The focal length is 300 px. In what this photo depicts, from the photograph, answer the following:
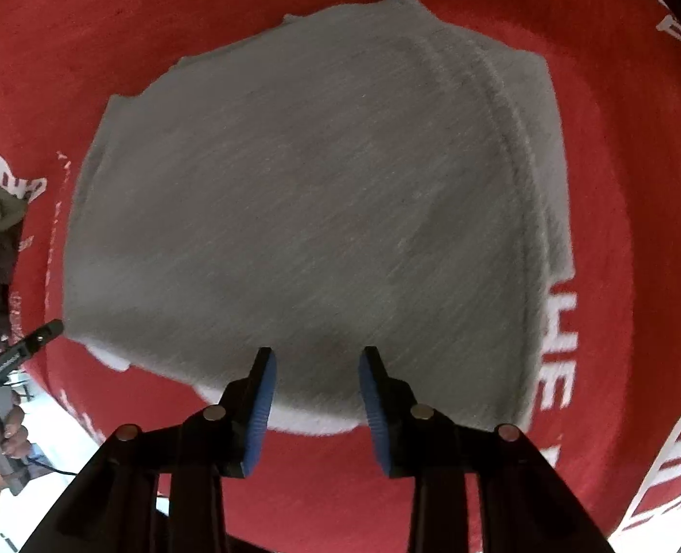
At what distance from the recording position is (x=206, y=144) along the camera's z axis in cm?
16.2

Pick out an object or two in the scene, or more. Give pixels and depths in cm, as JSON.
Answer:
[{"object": "grey garment", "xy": [303, 213], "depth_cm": 13.9}]

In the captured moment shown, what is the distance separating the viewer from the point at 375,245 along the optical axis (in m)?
0.130

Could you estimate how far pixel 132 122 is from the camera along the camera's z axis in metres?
0.207

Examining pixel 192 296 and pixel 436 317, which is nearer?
pixel 436 317

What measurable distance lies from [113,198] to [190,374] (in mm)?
176

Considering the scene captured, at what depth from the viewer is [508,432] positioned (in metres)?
0.064

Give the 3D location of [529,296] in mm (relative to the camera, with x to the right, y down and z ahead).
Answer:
(82, 8, 109)

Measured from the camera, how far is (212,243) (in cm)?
15.6

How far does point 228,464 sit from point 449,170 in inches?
5.26

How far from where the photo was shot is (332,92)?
138 millimetres

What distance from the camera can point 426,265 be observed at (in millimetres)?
124

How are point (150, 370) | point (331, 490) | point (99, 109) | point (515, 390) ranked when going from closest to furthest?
point (515, 390) < point (331, 490) < point (150, 370) < point (99, 109)

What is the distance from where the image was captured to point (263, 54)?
0.532 ft

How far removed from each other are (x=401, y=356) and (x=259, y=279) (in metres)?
0.079

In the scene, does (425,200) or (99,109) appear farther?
(99,109)

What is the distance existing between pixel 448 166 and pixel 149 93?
0.895 feet

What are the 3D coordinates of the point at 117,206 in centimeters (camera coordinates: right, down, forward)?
(-18.8, -6.1, 19.5)
